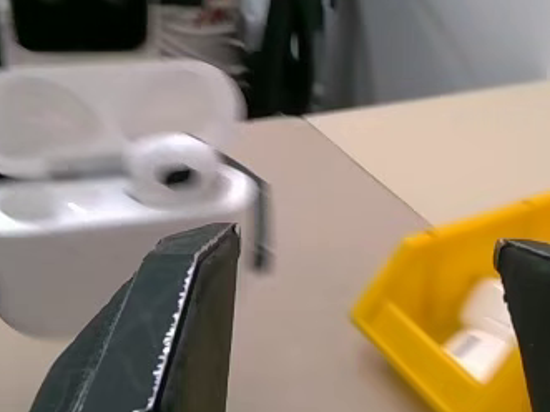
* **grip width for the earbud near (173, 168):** 19 mm
